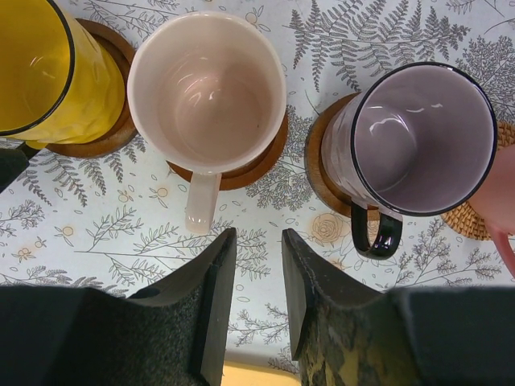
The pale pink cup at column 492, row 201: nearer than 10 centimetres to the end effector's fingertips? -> No
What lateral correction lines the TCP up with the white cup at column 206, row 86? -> Left by 4.3 centimetres
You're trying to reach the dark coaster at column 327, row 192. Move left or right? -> Right
